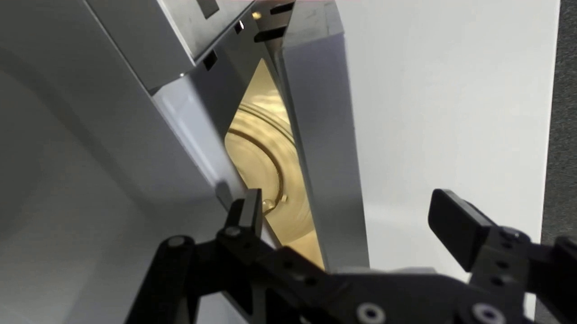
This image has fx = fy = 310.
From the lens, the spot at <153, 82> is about 12.0 cm away.
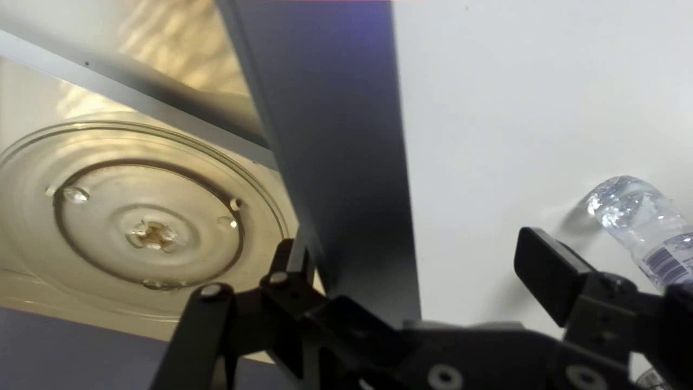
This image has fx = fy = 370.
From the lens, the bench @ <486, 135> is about 37.5 cm away.
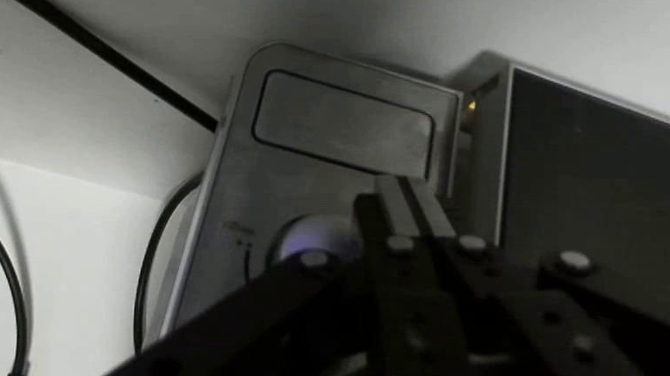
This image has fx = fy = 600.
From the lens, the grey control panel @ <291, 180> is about 19.0 cm away.
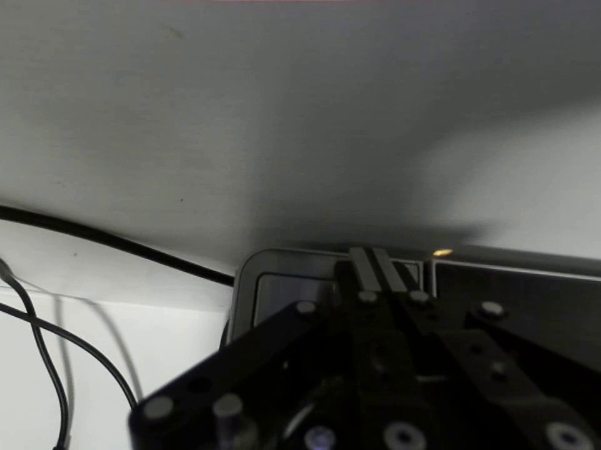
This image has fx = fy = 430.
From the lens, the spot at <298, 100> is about 11.2 cm away.
